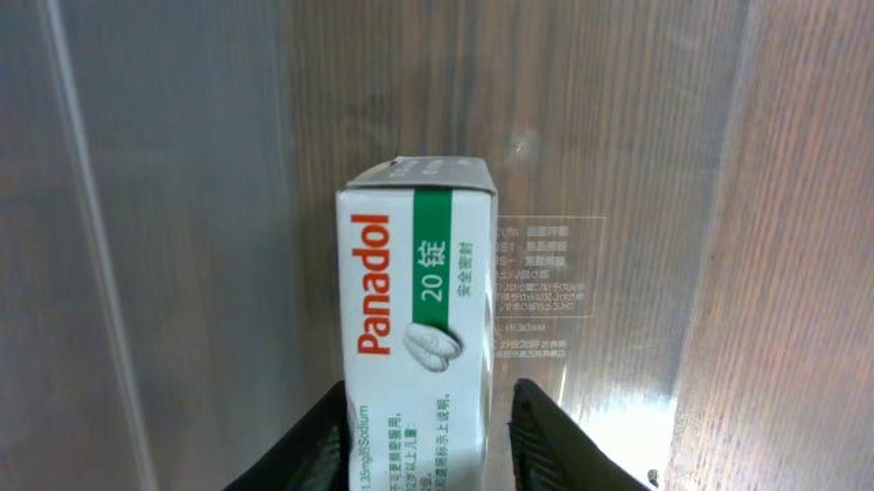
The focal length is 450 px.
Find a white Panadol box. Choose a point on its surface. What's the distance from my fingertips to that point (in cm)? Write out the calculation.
Where the fingertips would meet: at (435, 403), depth ≈ 9.5 cm
White Panadol box: at (417, 206), depth ≈ 6.8 cm
Ahead = object depth − fingertip depth = 6.8 − 9.5 = -2.7 cm
Right of the fingertips ≈ -0.2 cm
Down from the fingertips ≈ -4.0 cm
Total distance = √(ahead² + right² + down²) = √((-2.7)² + (-0.2)² + (-4.0)²) = 4.8 cm
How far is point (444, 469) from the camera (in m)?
0.080
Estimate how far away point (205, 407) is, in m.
0.137
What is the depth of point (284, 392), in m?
0.136
